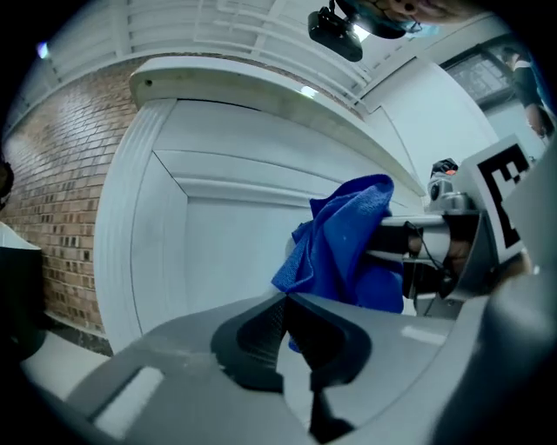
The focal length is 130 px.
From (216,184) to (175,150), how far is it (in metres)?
0.06

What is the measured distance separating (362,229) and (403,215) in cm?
36.5

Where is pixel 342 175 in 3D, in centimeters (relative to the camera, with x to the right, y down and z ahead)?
(9.9, -8.5, 19.6)

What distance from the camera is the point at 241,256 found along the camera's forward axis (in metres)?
0.12

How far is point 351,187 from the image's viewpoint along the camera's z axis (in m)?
0.12

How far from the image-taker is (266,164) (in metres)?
0.14

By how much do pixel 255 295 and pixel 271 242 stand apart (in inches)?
2.23

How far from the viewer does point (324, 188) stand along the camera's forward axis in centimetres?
17.5

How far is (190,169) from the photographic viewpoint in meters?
0.10

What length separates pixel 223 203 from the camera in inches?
4.76

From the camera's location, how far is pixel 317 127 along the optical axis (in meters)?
0.18

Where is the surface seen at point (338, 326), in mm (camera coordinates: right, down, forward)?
(28, 50, 53)

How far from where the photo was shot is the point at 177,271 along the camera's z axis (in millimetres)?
90

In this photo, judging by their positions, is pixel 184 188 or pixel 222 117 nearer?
pixel 184 188

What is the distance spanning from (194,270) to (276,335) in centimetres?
8.7

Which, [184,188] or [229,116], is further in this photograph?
[229,116]

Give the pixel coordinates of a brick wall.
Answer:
[61,199]

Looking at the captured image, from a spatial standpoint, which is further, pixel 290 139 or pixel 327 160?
pixel 327 160
